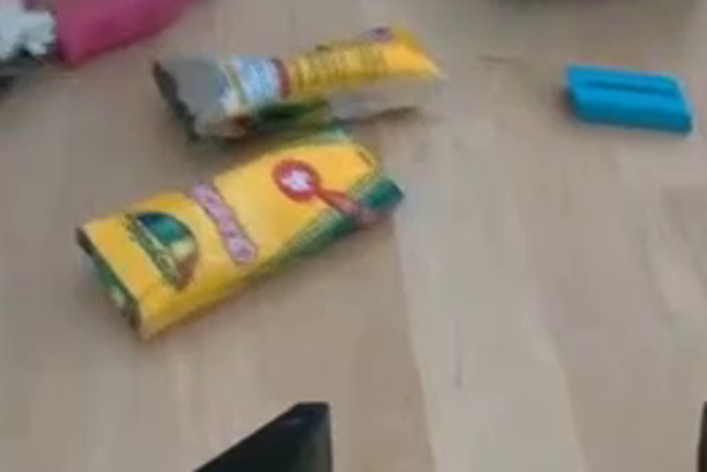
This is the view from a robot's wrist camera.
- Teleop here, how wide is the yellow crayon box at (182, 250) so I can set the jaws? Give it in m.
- 0.031 meters
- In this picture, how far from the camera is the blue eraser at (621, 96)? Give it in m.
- 0.352 meters
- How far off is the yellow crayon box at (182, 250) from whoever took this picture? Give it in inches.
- 9.6 inches
